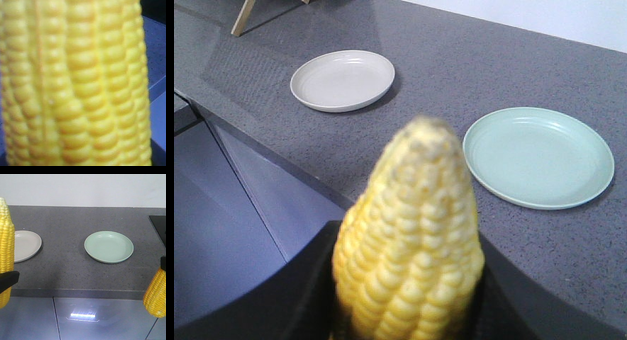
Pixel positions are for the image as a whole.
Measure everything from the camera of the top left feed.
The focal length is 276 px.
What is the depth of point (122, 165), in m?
0.080
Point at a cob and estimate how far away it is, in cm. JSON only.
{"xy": [76, 91], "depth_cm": 7.2}
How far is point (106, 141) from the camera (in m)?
0.076
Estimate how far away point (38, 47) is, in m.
0.070
